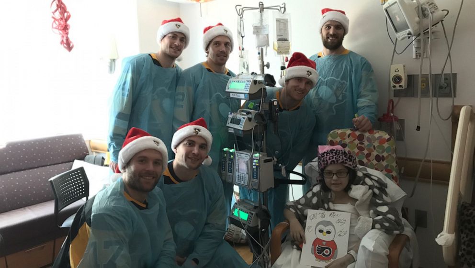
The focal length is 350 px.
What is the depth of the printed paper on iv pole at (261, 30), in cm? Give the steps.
Edges: (252, 30), (268, 29)
True span ≈ 10.9 cm
Span in pixels = sqrt((268 - 252)^2 + (30 - 29)^2) = 16 px
Depth = focal length * true span / span in pixels = 350 * 10.9 / 16 = 238.4 cm
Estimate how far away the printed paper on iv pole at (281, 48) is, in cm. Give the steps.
Edges: (273, 47), (290, 47)
True span ≈ 11.9 cm
Span in pixels = 290 - 273 = 17 px
Depth = focal length * true span / span in pixels = 350 * 11.9 / 17 = 245.0 cm
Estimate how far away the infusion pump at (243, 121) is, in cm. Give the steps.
Edges: (226, 122), (265, 122)
True span ≈ 22.7 cm
Span in pixels = 265 - 226 = 39 px
Depth = focal length * true span / span in pixels = 350 * 22.7 / 39 = 203.7 cm
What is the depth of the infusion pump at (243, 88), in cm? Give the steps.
Edges: (225, 87), (266, 87)
True span ≈ 23.5 cm
Span in pixels = 266 - 225 = 41 px
Depth = focal length * true span / span in pixels = 350 * 23.5 / 41 = 200.6 cm
